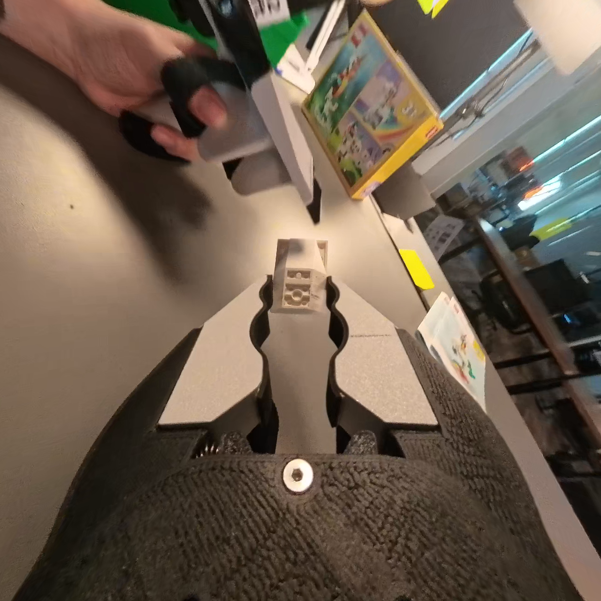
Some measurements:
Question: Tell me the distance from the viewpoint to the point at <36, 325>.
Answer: 4.5 in

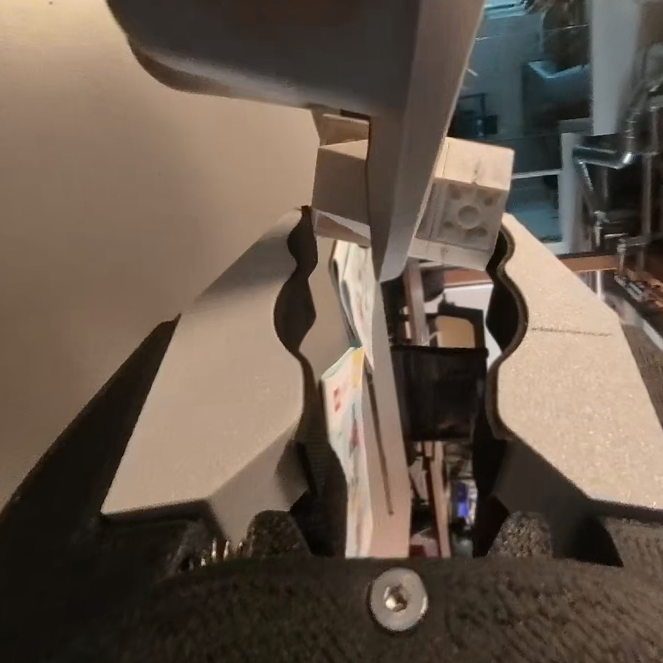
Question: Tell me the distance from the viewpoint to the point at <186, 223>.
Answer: 7.6 in

